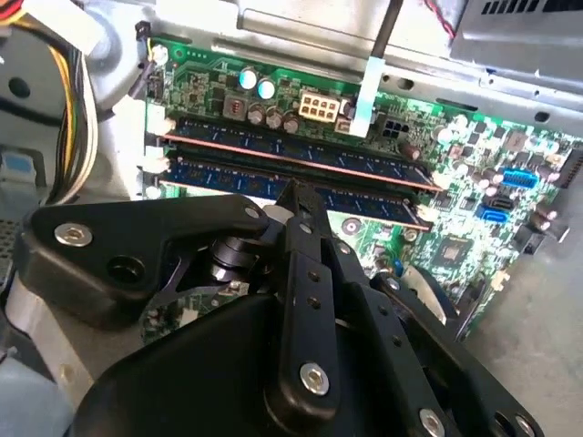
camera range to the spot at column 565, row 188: 0.213 metres
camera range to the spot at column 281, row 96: 0.181 metres
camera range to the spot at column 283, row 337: 0.069 metres
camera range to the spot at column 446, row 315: 0.176 metres
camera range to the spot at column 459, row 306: 0.254 metres
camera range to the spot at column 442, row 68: 0.194 metres
